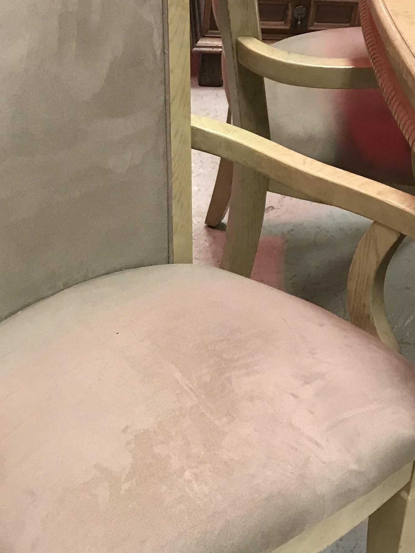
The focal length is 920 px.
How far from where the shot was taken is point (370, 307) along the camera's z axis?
1227 millimetres

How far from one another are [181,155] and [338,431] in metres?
0.42

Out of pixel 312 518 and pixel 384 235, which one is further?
pixel 384 235

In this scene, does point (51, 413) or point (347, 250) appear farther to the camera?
point (347, 250)

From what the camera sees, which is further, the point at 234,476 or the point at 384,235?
the point at 384,235

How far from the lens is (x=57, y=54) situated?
1.05 meters

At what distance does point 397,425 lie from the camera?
1.03 m

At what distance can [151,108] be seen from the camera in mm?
1160

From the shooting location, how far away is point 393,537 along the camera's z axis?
1.19 meters

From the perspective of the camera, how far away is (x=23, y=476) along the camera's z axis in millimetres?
917

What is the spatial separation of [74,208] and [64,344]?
0.18 m

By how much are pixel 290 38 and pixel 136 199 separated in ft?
2.51

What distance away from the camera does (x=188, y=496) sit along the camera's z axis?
0.92 metres

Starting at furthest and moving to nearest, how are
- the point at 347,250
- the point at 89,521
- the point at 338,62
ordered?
the point at 347,250, the point at 338,62, the point at 89,521

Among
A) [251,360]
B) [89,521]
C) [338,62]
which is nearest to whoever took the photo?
[89,521]

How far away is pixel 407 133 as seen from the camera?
1.16m

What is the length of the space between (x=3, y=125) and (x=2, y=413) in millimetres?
325

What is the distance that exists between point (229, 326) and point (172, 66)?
335 mm

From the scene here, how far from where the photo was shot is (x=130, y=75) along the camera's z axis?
1125 mm

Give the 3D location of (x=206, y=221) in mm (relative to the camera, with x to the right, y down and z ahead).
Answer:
(-4, -128, 2136)

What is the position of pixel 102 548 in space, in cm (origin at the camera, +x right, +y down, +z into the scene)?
(-10, 26, 86)

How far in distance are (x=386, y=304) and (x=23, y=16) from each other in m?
1.19

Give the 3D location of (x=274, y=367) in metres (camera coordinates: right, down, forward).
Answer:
(0.08, 0.10, 1.06)
